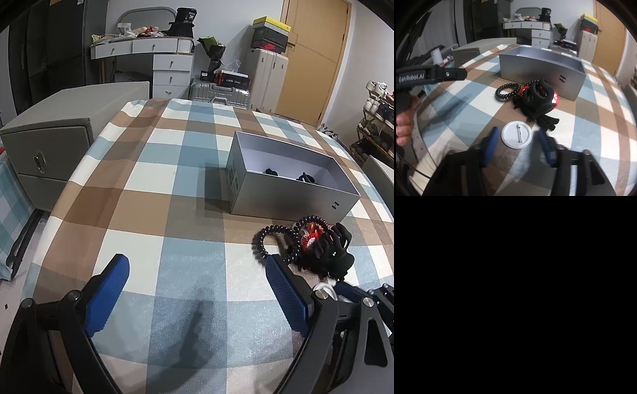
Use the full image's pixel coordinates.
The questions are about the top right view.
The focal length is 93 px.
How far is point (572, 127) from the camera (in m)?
0.128
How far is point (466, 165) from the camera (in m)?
0.050
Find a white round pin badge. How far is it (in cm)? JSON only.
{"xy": [516, 136], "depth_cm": 12.0}
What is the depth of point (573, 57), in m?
0.421
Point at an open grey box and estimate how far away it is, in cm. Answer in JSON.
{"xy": [540, 66], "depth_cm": 15.6}
